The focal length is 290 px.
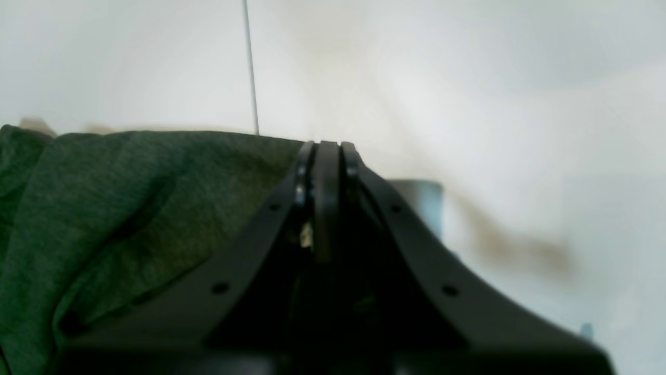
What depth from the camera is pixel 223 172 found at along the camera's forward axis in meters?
0.118

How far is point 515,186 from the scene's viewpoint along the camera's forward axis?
0.360 feet

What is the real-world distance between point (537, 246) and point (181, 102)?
0.157 meters

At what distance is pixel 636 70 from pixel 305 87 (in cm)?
12.3

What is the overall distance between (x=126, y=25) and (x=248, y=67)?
0.060m

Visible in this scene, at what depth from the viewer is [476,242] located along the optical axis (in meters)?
0.113

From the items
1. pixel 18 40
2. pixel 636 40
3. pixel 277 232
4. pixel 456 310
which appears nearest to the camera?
pixel 456 310

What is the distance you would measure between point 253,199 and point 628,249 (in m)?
0.146

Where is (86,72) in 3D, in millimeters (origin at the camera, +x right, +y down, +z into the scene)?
(-113, -53, 128)

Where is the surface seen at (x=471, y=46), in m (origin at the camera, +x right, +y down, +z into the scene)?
(0.052, -0.054, 0.108)

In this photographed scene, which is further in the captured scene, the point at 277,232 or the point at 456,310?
the point at 277,232

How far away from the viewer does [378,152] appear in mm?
115

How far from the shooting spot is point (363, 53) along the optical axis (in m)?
0.113

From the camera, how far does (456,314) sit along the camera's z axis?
0.052m

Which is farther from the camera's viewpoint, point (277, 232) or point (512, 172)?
point (512, 172)

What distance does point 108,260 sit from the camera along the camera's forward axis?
128 mm

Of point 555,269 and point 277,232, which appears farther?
point 555,269

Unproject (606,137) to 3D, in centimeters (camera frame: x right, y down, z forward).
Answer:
(10.1, -1.9, 10.5)

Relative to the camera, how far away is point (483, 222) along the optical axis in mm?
112

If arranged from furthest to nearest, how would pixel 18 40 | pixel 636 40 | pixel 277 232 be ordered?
pixel 18 40 → pixel 636 40 → pixel 277 232

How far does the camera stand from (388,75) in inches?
4.43
